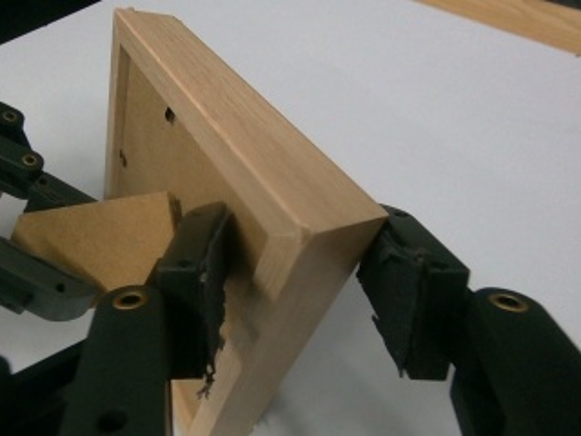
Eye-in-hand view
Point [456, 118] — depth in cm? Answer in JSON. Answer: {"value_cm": 25.9}
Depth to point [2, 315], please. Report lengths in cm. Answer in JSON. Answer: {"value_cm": 19.5}
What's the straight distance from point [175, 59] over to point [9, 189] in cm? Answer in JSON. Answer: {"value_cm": 9.4}
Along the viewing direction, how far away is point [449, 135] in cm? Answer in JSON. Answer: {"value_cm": 25.1}
